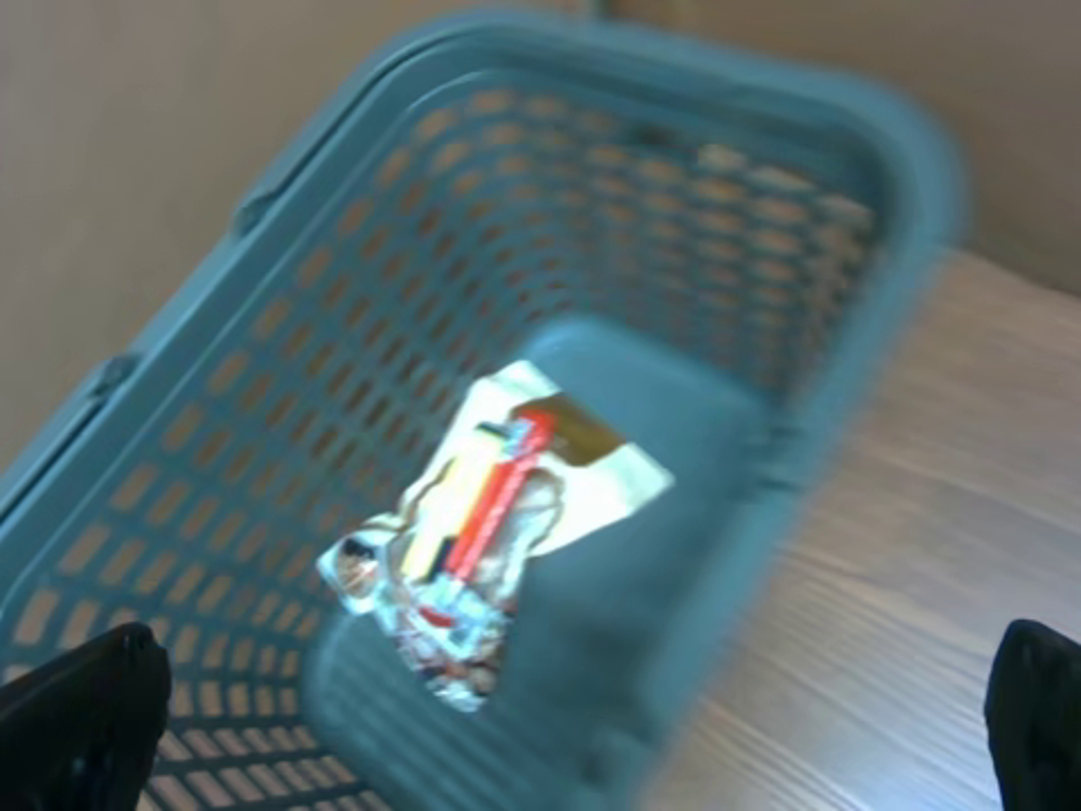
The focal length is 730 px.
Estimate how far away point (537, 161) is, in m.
0.444
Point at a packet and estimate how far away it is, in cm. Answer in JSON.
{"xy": [537, 476], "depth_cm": 49.6}
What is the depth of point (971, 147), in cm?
51.9
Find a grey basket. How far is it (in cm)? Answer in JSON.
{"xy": [622, 203], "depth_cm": 43.5}
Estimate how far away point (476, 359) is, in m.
0.544
